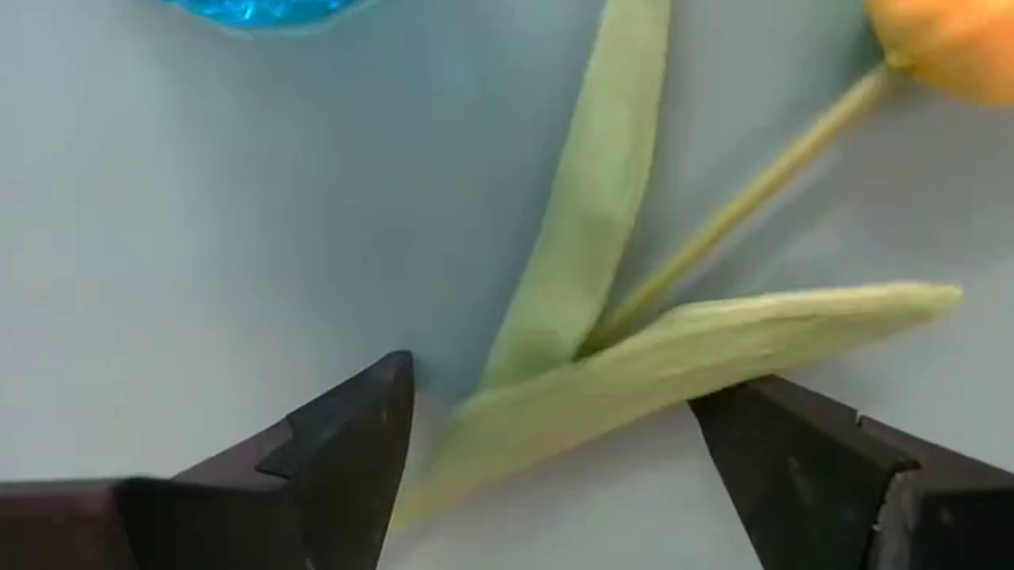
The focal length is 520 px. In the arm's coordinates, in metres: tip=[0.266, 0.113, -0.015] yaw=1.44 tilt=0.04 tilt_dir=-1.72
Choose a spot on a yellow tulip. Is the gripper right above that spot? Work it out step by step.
Yellow tulip: at (666, 342)
Going straight down, the gripper lands at: (568, 373)
Gap right in the picture: about 0.015 m
Gap up in the picture: about 0.014 m
Picture right, in the arm's axes = (cos(yaw), sin(yaw)) = (cos(1.44), sin(1.44)) = (0.130, 0.991)
Picture up, in the arm's axes = (-sin(yaw), cos(yaw)) = (-0.991, 0.130)
Move = gap right * picture right + gap up * picture up = 0.015 * (0.130, 0.991) + 0.014 * (-0.991, 0.130) = (-0.012, 0.017) m
Goal = tip + move = (0.266, 0.113) + (-0.012, 0.017) = (0.254, 0.130) m
Length of the move = sqrt((-0.012)^2 + 0.017^2) = 0.021 m
Lined up (within 0.02 m)? 0.021 >= 0.02, so no
